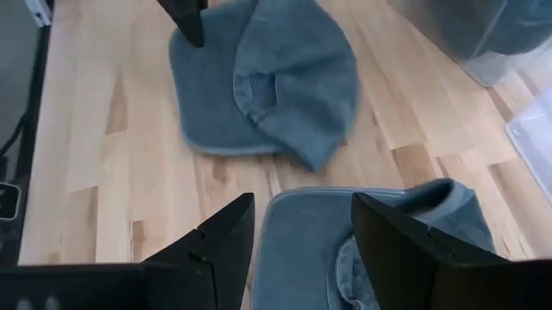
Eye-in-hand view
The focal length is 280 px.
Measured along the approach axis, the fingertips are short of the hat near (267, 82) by 27.2 cm.
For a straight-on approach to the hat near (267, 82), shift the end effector 2.9 cm to the left and 1.7 cm up.
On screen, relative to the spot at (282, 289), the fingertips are higher.
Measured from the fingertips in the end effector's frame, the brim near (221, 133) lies 8.6 cm to the left, 4.1 cm down and 23.7 cm forward.
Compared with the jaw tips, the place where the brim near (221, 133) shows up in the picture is higher.
